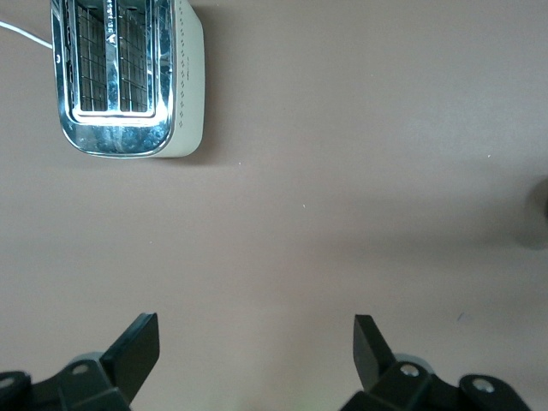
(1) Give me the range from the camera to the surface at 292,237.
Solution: 61.8 centimetres.
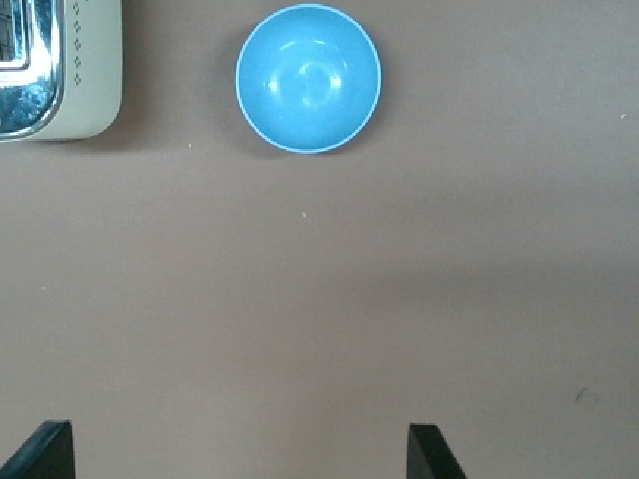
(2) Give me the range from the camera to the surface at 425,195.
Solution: 60.5 centimetres.
